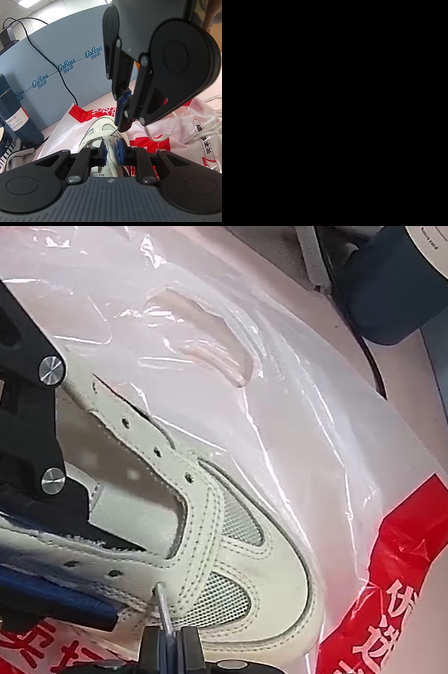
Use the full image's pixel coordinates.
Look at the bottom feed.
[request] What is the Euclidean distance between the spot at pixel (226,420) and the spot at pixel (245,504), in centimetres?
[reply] Approximately 7.7 cm
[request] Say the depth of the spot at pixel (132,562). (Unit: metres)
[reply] Approximately 0.159 m
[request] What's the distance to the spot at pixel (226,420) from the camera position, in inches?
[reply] Approximately 10.7 in
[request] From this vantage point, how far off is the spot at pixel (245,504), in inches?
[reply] Approximately 8.0 in
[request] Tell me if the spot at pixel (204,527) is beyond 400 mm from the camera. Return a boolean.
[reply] False
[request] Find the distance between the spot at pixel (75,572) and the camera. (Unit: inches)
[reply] Approximately 5.8 in
